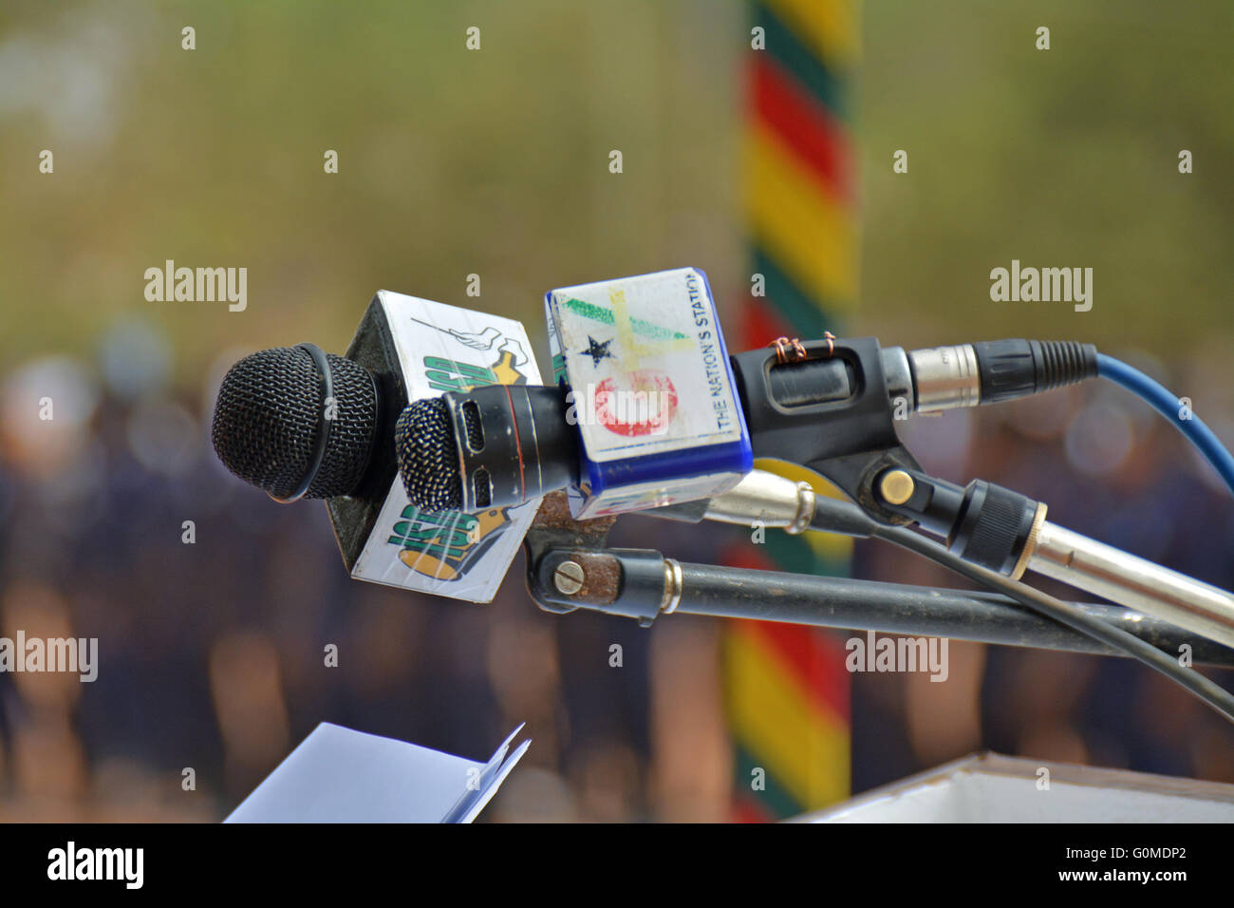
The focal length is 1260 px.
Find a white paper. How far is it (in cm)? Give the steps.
Location: (374, 782)
Opposite edges: (226, 820), (507, 775)
Span in pixels = sqrt((507 - 226)**2 + (820 - 775)**2) = 285 px
Actual span ~ 11.0 cm
Distance from the camera = focal length * actual span / span in pixels = 1260 * 11.0 / 285 = 48.6 cm
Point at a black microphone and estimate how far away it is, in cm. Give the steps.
Location: (770, 403)
Opposite edges: (400, 463), (1096, 358)
Span in pixels = sqrt((1096 - 400)**2 + (463 - 358)**2) = 704 px
Actual span ~ 20.5 cm
Distance from the camera = focal length * actual span / span in pixels = 1260 * 20.5 / 704 = 36.7 cm
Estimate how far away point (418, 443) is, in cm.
35.7
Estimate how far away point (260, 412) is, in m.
0.413
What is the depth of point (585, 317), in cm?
36.3
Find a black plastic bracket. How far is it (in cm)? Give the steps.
Location: (827, 419)
Opposite edges: (745, 352), (908, 518)
Span in pixels = sqrt((908 - 745)**2 + (518 - 352)**2) = 233 px
Actual span ~ 6.9 cm
Distance from the camera = focal length * actual span / span in pixels = 1260 * 6.9 / 233 = 37.3 cm
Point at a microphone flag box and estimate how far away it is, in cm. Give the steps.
Location: (386, 510)
Opposite edges: (426, 592), (439, 303)
Span in pixels = sqrt((439 - 426)**2 + (592 - 303)**2) = 289 px
Actual span ~ 10.2 cm
Distance from the camera = focal length * actual span / span in pixels = 1260 * 10.2 / 289 = 44.5 cm
